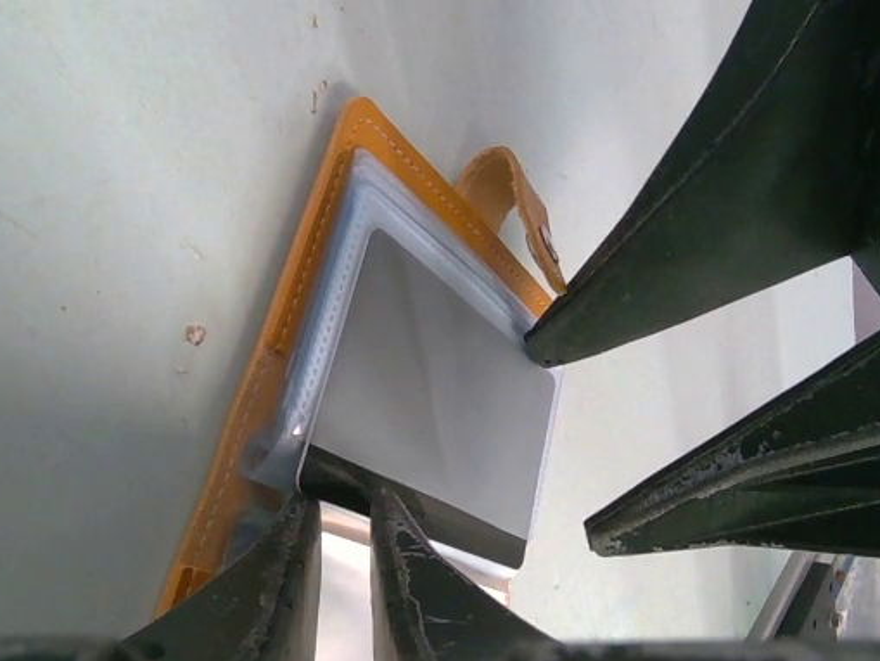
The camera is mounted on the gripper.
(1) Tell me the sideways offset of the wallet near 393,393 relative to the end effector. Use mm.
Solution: right 11 mm
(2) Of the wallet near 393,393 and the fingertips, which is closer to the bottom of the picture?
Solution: the fingertips
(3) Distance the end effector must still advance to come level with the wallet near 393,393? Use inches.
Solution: around 0.8 in
